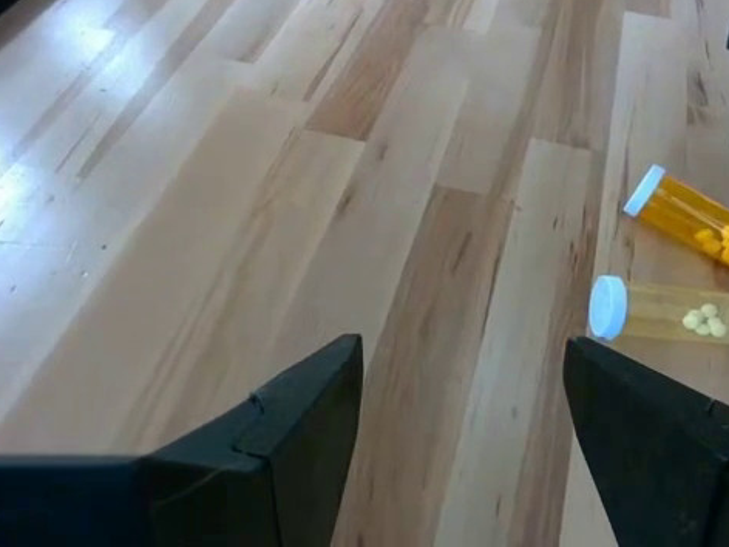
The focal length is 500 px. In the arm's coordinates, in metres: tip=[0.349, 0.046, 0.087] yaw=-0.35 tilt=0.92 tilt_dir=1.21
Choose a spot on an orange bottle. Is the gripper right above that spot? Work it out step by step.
Orange bottle: at (698, 227)
Going straight down, the gripper lands at: (452, 462)
Gap right in the image ≈ 0.121 m
Gap up in the image ≈ 0.106 m
Image right, in the arm's axes = (cos(yaw), sin(yaw)) = (cos(-0.35), sin(-0.35)) = (0.939, -0.343)
Image up, in the arm's axes = (-sin(yaw), cos(yaw)) = (0.343, 0.939)
Move = gap right × image right + gap up × image up = 0.121 × (0.939, -0.343) + 0.106 × (0.343, 0.939) = (0.150, 0.058) m
Goal = tip + move = (0.349, 0.046) + (0.150, 0.058) = (0.499, 0.104) m
Distance to move = √(0.150² + 0.058²) = 0.161 m
Lined up (within 0.02 m)? 0.161 ≥ 0.02, so no
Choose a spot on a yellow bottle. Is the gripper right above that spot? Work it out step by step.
Yellow bottle: at (672, 314)
Going straight down, the gripper lands at: (452, 462)
Gap right in the image ≈ 0.102 m
Gap up in the image ≈ 0.064 m
Image right, in the arm's axes = (cos(yaw), sin(yaw)) = (cos(-0.35), sin(-0.35)) = (0.939, -0.343)
Image up, in the arm's axes = (-sin(yaw), cos(yaw)) = (0.343, 0.939)
Move = gap right × image right + gap up × image up = 0.102 × (0.939, -0.343) + 0.064 × (0.343, 0.939) = (0.118, 0.025) m
Goal = tip + move = (0.349, 0.046) + (0.118, 0.025) = (0.467, 0.071) m
Distance to move = √(0.118² + 0.025²) = 0.121 m
Lined up (within 0.02 m)? 0.121 ≥ 0.02, so no
